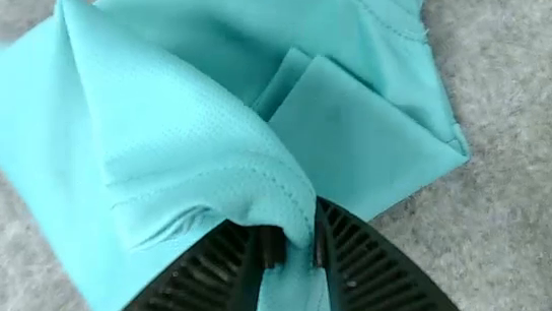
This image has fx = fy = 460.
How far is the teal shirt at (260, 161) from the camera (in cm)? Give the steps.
True size ≈ 17.6 cm
Opposite edges: (52, 247), (442, 87)
Size in the image = √((442 − 52)² + (247 − 87)²) = 422 px
Depth = focal length × true size ÷ size in the image = 460 × 17.6 ÷ 422 = 19.2 cm
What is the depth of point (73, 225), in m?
0.190
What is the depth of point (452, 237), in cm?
22.3
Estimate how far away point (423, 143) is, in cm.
19.0
